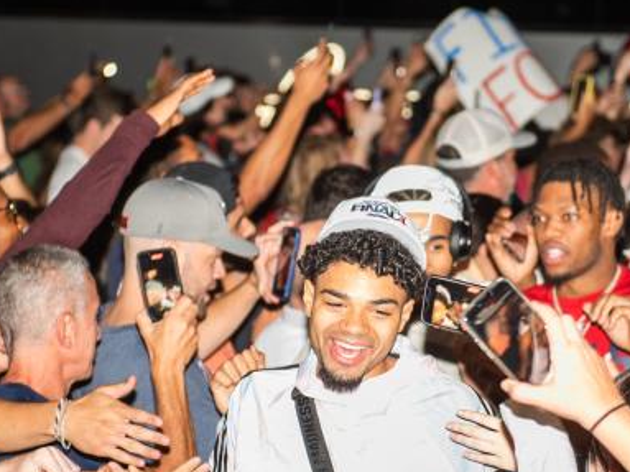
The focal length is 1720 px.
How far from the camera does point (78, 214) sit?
630 cm

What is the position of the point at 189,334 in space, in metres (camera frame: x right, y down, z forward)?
(-0.37, 0.29, 5.10)

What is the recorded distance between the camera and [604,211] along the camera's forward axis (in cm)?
683

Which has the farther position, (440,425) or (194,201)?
(194,201)

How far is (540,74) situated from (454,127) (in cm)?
343

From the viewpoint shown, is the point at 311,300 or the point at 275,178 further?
the point at 275,178

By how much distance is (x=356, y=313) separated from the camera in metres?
4.64

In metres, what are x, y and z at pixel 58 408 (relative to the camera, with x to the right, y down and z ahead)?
(-0.74, 0.50, 4.97)

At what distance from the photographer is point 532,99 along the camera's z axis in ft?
39.8

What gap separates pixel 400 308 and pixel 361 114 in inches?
296

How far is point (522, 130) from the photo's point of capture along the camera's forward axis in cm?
1432

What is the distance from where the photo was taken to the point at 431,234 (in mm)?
6467

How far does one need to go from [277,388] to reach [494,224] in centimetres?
325

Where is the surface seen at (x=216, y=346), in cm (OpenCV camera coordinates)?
(-38, 43, 668)

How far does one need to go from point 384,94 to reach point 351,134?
5.55ft

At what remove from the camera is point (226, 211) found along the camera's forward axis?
6875 mm

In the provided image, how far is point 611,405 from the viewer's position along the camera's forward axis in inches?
147

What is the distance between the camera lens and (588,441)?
4.96m

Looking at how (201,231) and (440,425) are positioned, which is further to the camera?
(201,231)

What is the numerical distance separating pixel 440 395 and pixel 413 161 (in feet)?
17.2

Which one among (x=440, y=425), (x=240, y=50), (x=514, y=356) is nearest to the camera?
(x=514, y=356)

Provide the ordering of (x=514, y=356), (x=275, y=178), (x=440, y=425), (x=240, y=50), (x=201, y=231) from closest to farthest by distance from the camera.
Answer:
(x=514, y=356) → (x=440, y=425) → (x=201, y=231) → (x=275, y=178) → (x=240, y=50)

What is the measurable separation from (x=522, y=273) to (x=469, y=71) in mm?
5417
